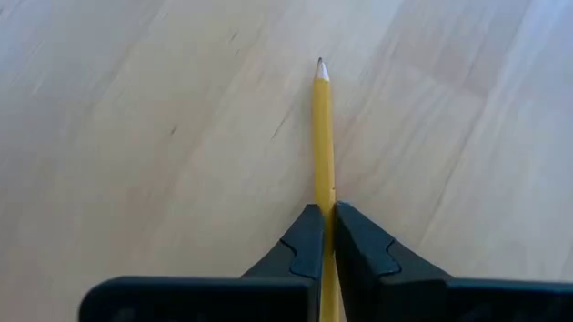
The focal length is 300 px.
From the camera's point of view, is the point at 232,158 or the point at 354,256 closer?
the point at 354,256

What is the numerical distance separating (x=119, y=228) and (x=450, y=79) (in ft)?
0.45

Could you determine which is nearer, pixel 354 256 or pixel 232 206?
pixel 354 256

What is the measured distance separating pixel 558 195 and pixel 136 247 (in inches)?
5.97

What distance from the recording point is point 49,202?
0.359ft

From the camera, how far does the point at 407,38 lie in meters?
0.12

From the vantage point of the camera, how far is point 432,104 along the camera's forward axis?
0.11m

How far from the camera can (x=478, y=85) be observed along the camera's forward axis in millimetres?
111

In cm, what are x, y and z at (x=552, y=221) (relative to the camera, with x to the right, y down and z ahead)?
(9.3, 2.1, 10.2)

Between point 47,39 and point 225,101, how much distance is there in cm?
8.1

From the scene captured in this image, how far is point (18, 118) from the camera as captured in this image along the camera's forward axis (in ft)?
0.38

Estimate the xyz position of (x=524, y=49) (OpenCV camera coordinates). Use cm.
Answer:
(9.2, -4.3, 11.3)

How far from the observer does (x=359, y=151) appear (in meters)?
0.11

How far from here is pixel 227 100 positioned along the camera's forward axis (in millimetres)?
114

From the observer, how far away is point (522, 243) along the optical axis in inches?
3.96

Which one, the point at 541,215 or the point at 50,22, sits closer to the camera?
the point at 541,215

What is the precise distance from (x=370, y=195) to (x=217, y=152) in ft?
0.19

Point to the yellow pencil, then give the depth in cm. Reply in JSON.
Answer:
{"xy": [323, 135], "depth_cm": 10.7}
